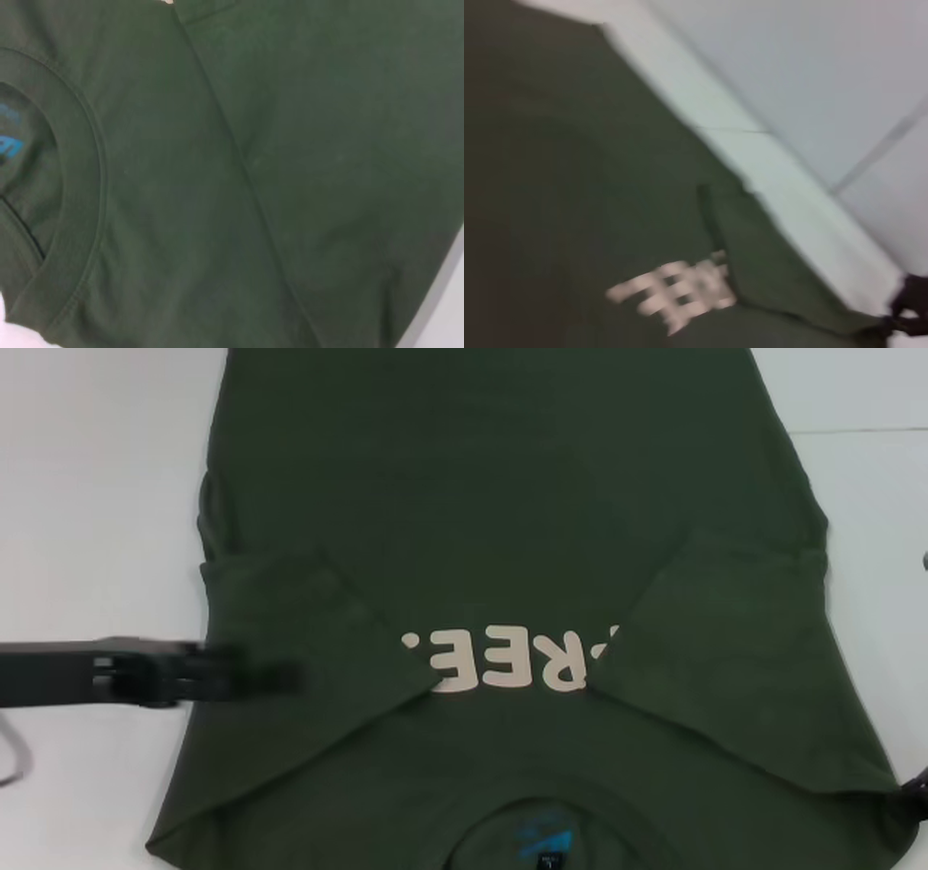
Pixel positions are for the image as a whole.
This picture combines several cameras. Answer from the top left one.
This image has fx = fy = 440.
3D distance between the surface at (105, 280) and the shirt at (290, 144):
12.0 centimetres
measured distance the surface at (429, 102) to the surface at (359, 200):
6.1 centimetres
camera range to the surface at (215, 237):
22.6 centimetres
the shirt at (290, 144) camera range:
22.9 centimetres
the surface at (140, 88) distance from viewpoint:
24.5 centimetres
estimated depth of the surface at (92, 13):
25.4 centimetres
